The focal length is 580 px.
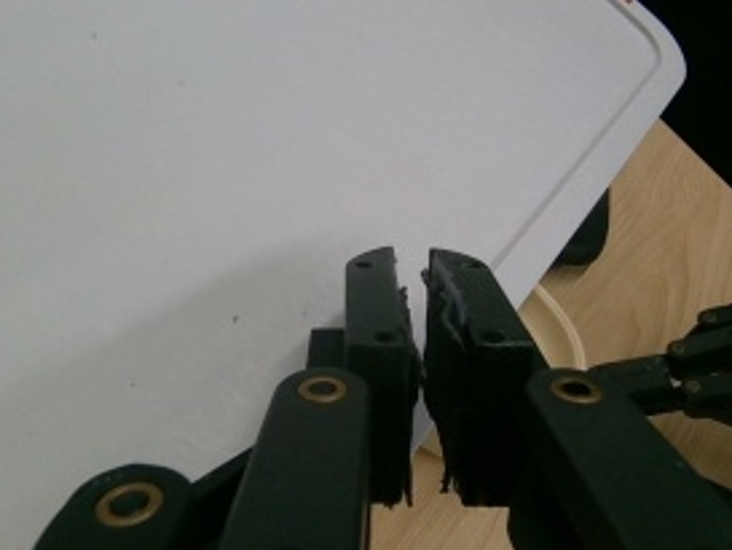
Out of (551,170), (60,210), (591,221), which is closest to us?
(60,210)

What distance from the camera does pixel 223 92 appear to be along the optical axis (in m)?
0.125

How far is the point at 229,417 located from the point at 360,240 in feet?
0.148

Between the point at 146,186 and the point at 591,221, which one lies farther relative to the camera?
the point at 591,221

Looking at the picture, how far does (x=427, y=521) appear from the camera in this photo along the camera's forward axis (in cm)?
27.1

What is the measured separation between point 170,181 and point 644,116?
0.137 meters

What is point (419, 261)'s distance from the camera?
12.2 centimetres

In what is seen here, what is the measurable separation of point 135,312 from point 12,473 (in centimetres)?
3.0

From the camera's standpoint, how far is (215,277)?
0.348 ft

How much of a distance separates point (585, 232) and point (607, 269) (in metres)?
0.040

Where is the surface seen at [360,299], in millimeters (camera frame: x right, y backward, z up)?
(-1, -87, -4)

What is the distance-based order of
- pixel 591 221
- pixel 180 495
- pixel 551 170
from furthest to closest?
pixel 591 221
pixel 551 170
pixel 180 495

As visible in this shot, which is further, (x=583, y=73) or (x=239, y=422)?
(x=583, y=73)

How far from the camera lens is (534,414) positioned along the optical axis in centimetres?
6.8

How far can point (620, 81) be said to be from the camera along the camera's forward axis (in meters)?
0.179

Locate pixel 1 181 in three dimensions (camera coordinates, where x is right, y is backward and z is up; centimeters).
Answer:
(-6.3, -9.9, 1.6)

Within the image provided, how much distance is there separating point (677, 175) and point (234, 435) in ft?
1.577

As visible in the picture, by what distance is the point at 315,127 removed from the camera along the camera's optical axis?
0.130 m

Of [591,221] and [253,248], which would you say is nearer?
[253,248]

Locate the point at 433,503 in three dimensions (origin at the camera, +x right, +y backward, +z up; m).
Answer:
(0.032, -0.276, -0.110)

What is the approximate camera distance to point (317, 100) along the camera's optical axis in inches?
5.28

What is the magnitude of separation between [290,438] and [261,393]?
39mm

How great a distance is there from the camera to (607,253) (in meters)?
0.403
